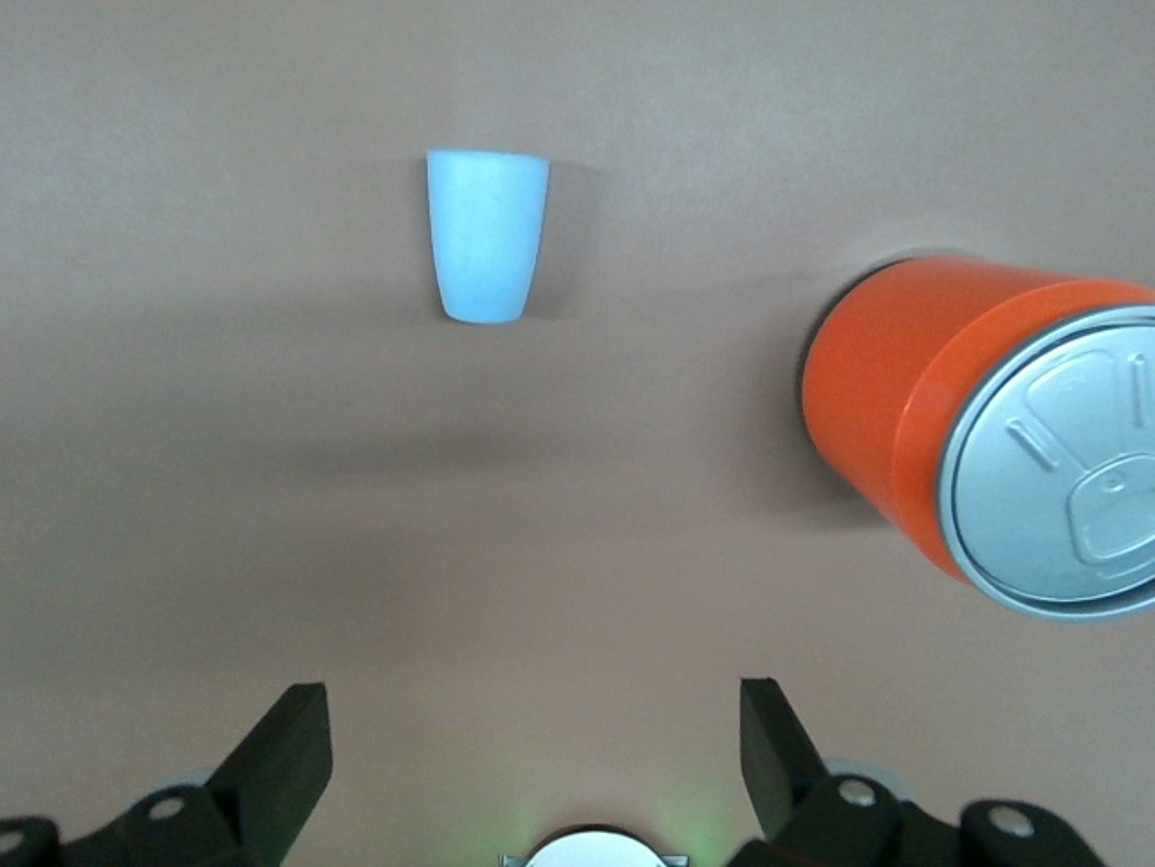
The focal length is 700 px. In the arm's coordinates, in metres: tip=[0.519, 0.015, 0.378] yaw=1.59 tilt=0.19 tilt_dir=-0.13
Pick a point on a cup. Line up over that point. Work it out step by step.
Cup: at (488, 197)
Where the gripper would land: (575, 364)
Offset right in the image ≈ -0.051 m
Offset up in the image ≈ 0.118 m
Image right, in the arm's axes = (cos(yaw), sin(yaw)) = (cos(1.59), sin(1.59)) = (-0.019, 1.000)
Image up, in the arm's axes = (-sin(yaw), cos(yaw)) = (-1.000, -0.019)
Move = offset right * image right + offset up * image up = -0.051 * (-0.019, 1.000) + 0.118 * (-1.000, -0.019) = (-0.117, -0.053) m
New position = tip + move = (0.519, 0.015) + (-0.117, -0.053) = (0.402, -0.038) m
Distance to move = sqrt((-0.117)^2 + (-0.053)^2) = 0.128 m
Lined up already (within 0.02 m)? 0.128 >= 0.02, so no
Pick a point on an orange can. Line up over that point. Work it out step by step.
Orange can: at (980, 392)
Where the gripper would land: (575, 364)
Offset right in the image ≈ 0.195 m
Offset up in the image ≈ 0.025 m (as if seen from straight overhead; perspective puts the point's pixel below the landing spot)
Image right, in the arm's axes = (cos(yaw), sin(yaw)) = (cos(1.59), sin(1.59)) = (-0.019, 1.000)
Image up, in the arm's axes = (-sin(yaw), cos(yaw)) = (-1.000, -0.019)
Move = offset right * image right + offset up * image up = 0.195 * (-0.019, 1.000) + 0.025 * (-1.000, -0.019) = (-0.029, 0.195) m
New position = tip + move = (0.519, 0.015) + (-0.029, 0.195) = (0.490, 0.210) m
Distance to move = sqrt((-0.029)^2 + 0.195^2) = 0.197 m
Lined up already (within 0.02 m)? 0.197 >= 0.02, so no
